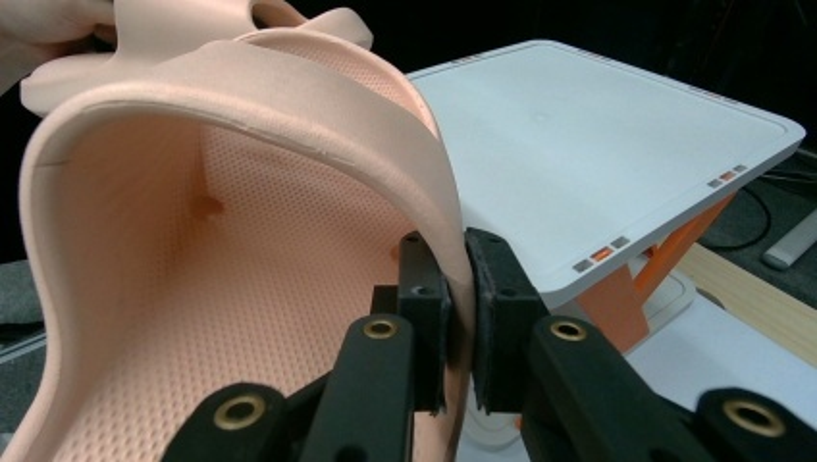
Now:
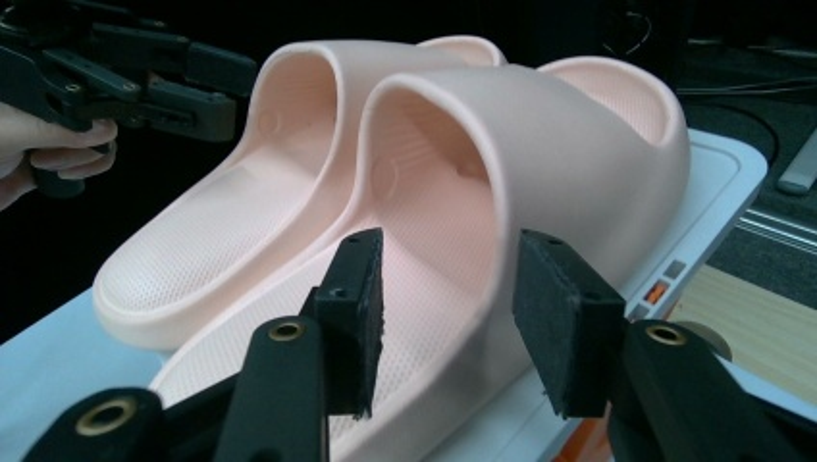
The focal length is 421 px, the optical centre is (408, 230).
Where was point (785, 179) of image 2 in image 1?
[770, 253]
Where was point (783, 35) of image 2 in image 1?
hidden
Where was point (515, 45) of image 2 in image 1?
hidden
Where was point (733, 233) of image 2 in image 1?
hidden
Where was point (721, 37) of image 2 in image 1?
hidden
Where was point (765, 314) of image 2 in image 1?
[755, 293]
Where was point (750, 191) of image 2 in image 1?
[791, 142]
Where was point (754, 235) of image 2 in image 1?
hidden
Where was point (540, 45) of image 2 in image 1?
hidden
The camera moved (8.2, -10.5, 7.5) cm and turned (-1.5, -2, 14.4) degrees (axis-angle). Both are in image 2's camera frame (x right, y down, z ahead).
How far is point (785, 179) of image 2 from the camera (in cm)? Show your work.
Same point in image 1: (770, 253)
Lens distortion: small
Without the rotation = (770, 253) rotated by (1.5, 2, -14.4) degrees = (790, 147)
Parallax in y = 147 − 179 = -32 px
Pixels from centre = 147 − 230 = -83 px
Depth = (focal length × move down − pixels from centre × move ahead) ÷ parallax = (421 × (-10.5) − (-83) × 7.5) ÷ (-32) = (-4420.5 − (-622.5)) ÷ (-32) = -3798 ÷ (-32) = 118.7 cm
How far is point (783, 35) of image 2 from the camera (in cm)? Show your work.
Same point in image 1: hidden, so can't triangulate
Depth by eye ≈ 162.7 cm
